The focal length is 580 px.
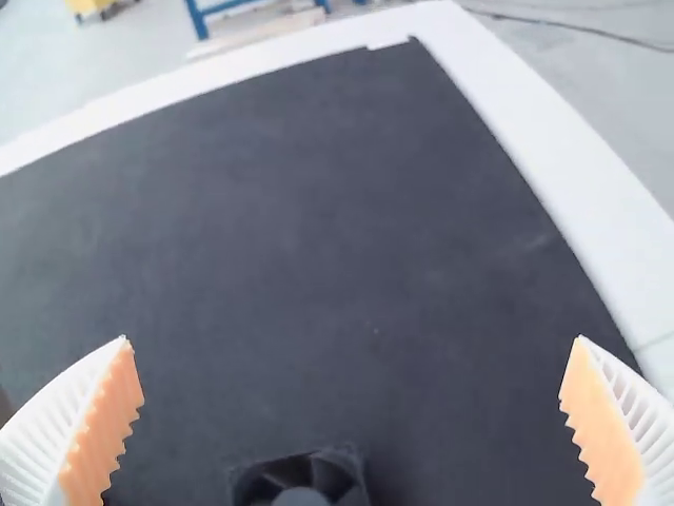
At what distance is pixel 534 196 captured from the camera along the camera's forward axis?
0.541 metres

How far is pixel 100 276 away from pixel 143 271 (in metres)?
0.061

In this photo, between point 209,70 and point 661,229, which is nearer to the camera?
point 661,229

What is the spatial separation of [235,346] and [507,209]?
282 mm

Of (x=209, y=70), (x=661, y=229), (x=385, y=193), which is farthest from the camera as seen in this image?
(x=209, y=70)

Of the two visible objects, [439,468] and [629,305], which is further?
[629,305]

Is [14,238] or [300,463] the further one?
[14,238]

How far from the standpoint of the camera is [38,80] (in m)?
3.225

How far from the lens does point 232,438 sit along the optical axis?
42.8 cm

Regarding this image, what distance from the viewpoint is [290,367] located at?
0.465 metres

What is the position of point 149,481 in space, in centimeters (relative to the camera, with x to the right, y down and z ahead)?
(-15.8, 17.4, 41.3)

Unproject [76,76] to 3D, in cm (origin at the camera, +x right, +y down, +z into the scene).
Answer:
(-164.4, -115.7, 301.3)

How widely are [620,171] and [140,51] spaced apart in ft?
10.035

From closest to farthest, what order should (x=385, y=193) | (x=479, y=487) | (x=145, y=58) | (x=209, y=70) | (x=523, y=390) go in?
1. (x=479, y=487)
2. (x=523, y=390)
3. (x=385, y=193)
4. (x=209, y=70)
5. (x=145, y=58)

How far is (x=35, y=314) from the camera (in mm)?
582

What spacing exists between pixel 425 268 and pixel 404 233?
50 millimetres

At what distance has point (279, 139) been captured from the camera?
702 mm

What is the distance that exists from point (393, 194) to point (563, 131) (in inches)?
9.04

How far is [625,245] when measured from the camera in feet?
1.608

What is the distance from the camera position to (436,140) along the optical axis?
636mm

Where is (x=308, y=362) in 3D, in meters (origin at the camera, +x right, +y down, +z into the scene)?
(-0.030, 0.078, 0.465)

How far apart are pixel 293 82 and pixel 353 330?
0.466m

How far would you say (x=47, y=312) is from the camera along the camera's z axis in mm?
578
